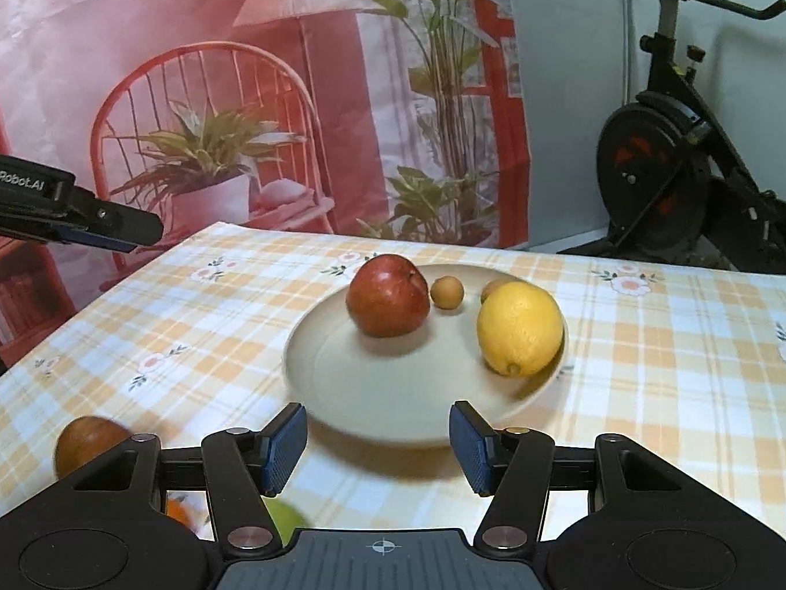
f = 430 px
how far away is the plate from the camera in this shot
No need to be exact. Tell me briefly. 0.31 m.
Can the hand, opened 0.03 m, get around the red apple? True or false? False
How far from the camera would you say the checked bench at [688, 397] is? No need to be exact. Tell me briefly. Roughly 0.22 m.
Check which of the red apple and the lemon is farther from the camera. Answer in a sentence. The red apple is more distant.
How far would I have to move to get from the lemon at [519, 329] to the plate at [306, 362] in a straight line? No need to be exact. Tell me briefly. approx 0.15 m
